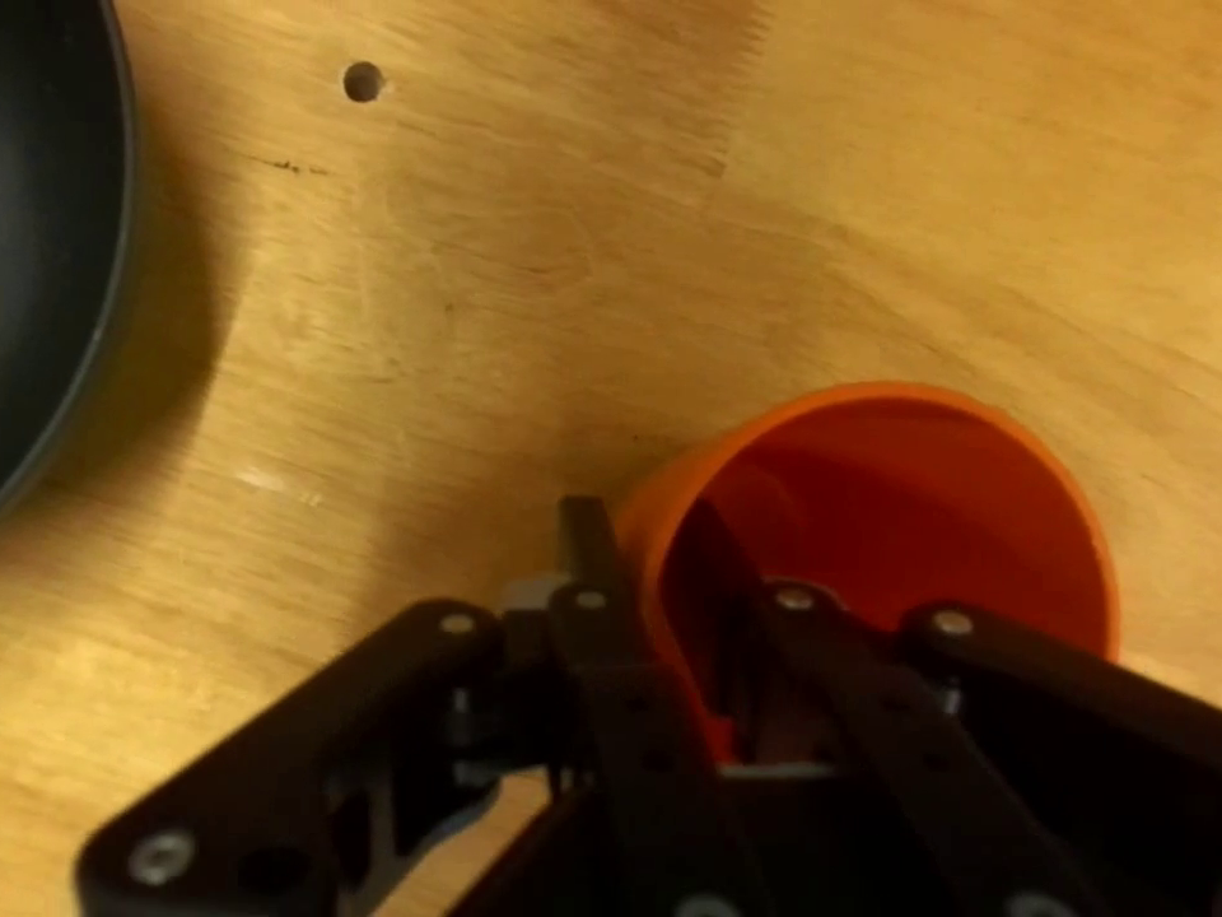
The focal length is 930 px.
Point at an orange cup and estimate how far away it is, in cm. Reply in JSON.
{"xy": [887, 494], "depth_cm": 19.6}
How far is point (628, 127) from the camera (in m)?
0.23
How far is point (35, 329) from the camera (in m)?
0.22
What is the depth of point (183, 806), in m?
0.09
